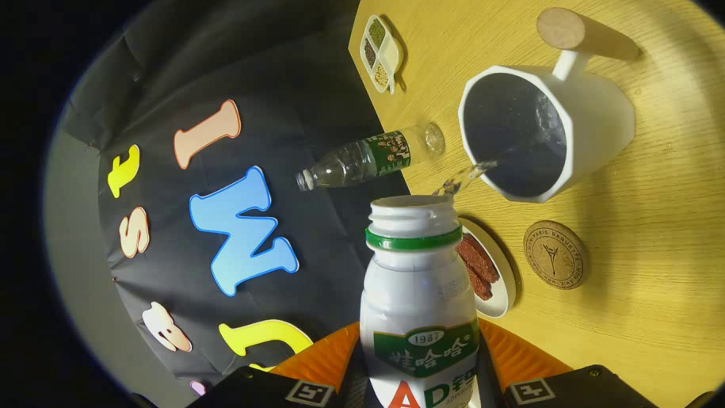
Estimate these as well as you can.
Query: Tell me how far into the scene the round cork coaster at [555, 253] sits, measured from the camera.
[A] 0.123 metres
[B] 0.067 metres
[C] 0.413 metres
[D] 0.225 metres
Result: D
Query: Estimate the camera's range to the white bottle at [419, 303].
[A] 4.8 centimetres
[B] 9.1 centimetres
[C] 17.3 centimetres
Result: B
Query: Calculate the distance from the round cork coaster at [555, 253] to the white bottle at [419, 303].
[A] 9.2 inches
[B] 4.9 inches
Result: A
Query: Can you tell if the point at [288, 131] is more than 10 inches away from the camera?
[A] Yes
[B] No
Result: A
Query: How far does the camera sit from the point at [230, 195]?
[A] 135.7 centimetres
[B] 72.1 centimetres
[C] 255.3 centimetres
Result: B
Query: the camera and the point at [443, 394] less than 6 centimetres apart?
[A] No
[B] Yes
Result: A
